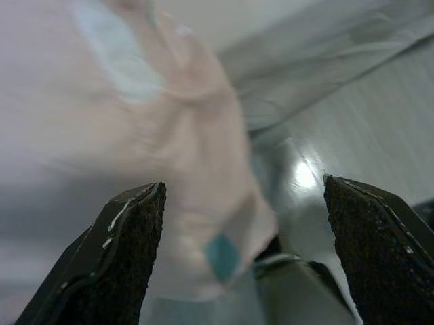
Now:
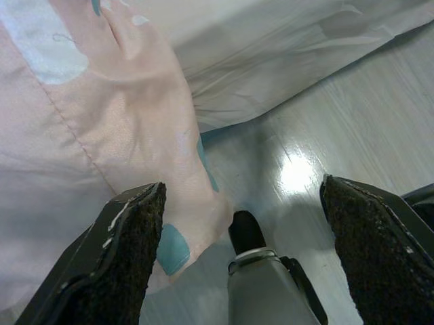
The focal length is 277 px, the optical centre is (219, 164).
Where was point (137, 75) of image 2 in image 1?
[197, 90]
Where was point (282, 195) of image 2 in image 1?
[297, 197]
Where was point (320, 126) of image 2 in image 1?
[336, 129]
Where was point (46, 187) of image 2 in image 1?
hidden
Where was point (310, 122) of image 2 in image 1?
[326, 125]
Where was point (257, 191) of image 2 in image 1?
[272, 192]
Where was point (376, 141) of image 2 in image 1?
[391, 144]
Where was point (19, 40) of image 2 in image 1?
[103, 62]
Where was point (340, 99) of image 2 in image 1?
[356, 102]
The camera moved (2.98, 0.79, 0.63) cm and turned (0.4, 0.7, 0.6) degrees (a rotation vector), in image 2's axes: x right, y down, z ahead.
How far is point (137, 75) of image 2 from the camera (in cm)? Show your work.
Match in image 1: (197, 90)
Lens distortion: small
With the camera's turn undone = (197, 90) rotated by (-0.4, -0.7, -0.6) degrees = (193, 92)
Parallax in x = 193 - 137 = 56 px
Pixels from centre = 193 - 219 = -26 px
Depth = (focal length * move right - pixels from centre * move ahead) / parallax = (277 * 2.98 - (-26) * 0.63) / 56 = (825.46 - (-16.38)) / 56 = 841.84 / 56 = 15.0 cm
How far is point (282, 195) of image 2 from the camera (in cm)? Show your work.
Match in image 1: (297, 197)
Lens distortion: small
With the camera's turn undone = (297, 197) rotated by (-0.4, -0.7, -0.6) degrees = (294, 198)
Parallax in x = 294 - 282 = 12 px
Pixels from centre = 294 - 219 = 75 px
Depth = (focal length * move right - pixels from centre * move ahead) / parallax = (277 * 2.98 - 75 * 0.63) / 12 = (825.46 - 47.25) / 12 = 778.21 / 12 = 64.9 cm
